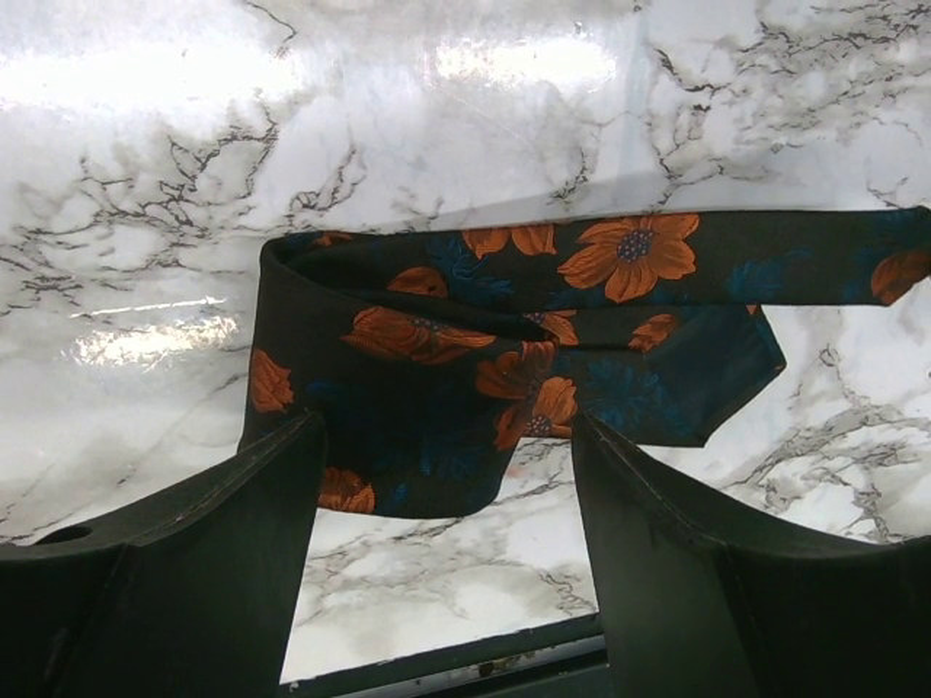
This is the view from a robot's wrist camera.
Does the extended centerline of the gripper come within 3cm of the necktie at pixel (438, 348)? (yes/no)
yes

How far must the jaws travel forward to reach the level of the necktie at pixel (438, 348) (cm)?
1.6cm more.

